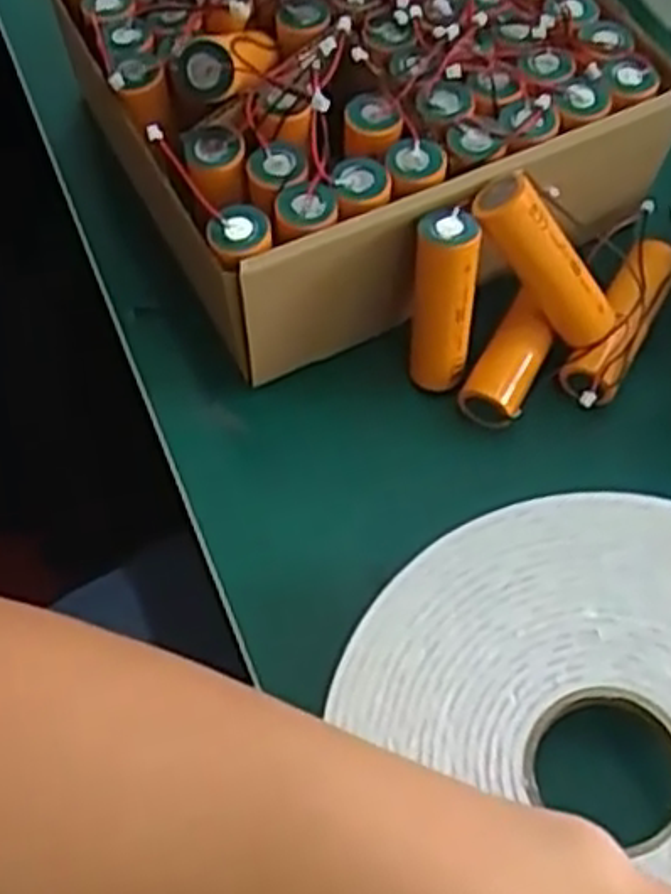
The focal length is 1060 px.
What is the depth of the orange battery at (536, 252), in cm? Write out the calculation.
Endpoints: (489, 183), (597, 344)
Actual size ~ 6.8 cm
Size in pixels = sqrt((597 - 489)**2 + (344 - 183)**2) = 194 px
Depth = focal length * actual size / size in pixels = 1060 * 6.8 / 194 = 37.2 cm
